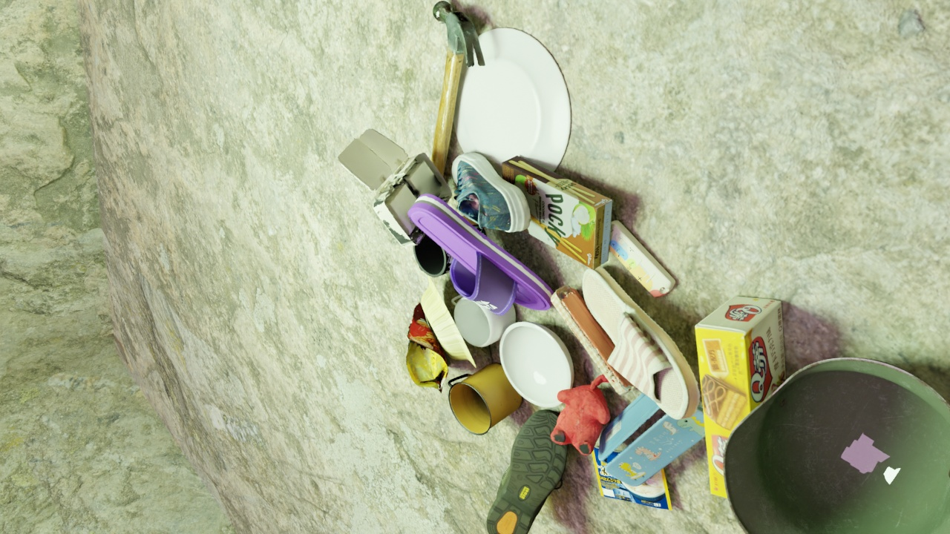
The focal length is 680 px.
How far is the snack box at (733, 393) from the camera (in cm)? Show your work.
Opposite edges: (710, 313), (725, 496)
True size ≈ 22.5 cm
Size in the image = sqrt((725 - 710)^2 + (496 - 313)^2) = 184 px
Depth = focal length * true size / size in the image = 680 * 22.5 / 184 = 83.2 cm
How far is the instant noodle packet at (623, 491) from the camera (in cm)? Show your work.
Opposite edges: (595, 446), (671, 508)
True size ≈ 15.4 cm
Size in the image = sqrt((671 - 595)^2 + (508 - 446)^2) = 98 px
Depth = focal length * true size / size in the image = 680 * 15.4 / 98 = 106.9 cm
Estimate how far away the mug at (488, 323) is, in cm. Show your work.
Opposite edges: (454, 320), (516, 320)
True size ≈ 10.7 cm
Size in the image = 516 - 454 = 62 px
Depth = focal length * true size / size in the image = 680 * 10.7 / 62 = 117.4 cm
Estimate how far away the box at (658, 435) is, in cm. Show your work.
Opposite edges: (610, 475), (699, 409)
True size ≈ 16.0 cm
Size in the image = sqrt((699 - 610)^2 + (475 - 409)^2) = 111 px
Depth = focal length * true size / size in the image = 680 * 16.0 / 111 = 98.0 cm
